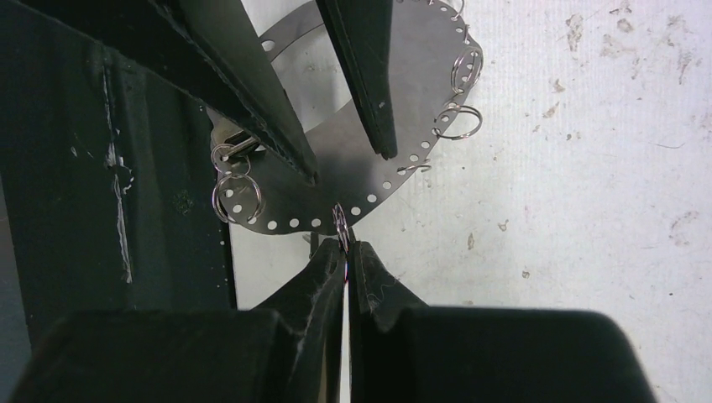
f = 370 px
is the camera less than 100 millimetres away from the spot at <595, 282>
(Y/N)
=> N
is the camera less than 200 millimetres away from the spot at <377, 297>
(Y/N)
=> Y
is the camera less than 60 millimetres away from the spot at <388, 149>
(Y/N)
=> N
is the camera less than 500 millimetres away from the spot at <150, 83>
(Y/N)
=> Y
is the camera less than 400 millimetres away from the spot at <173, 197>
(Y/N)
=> Y
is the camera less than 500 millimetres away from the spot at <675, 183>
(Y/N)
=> Y
